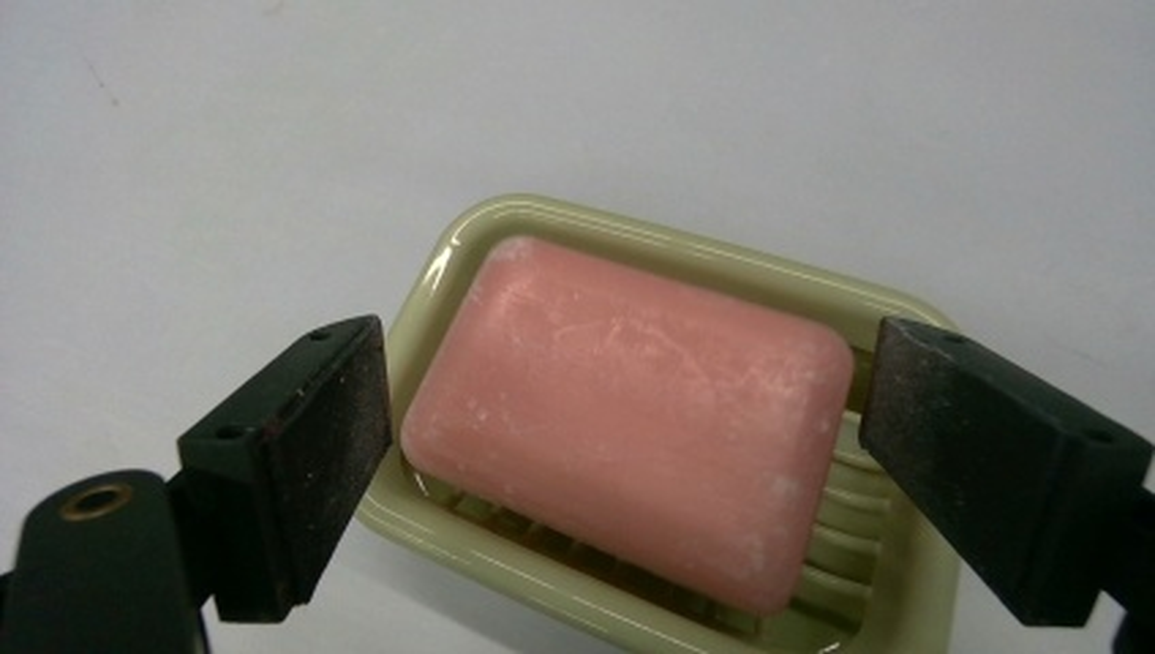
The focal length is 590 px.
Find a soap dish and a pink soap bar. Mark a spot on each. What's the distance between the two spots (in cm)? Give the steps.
Soap dish: at (873, 603), depth: about 10.6 cm
Pink soap bar: at (630, 399), depth: about 10.9 cm
Offset across the image: about 5.7 cm
Depth offset = 10.9 - 10.6 = 0.3 cm
Distance = sqrt(offset across the image^2 + depth offset^2) = sqrt(5.7^2 + 0.3^2) = 5.7 cm
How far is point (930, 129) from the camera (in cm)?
17.7
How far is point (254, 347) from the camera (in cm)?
17.5
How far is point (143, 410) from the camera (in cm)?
17.1
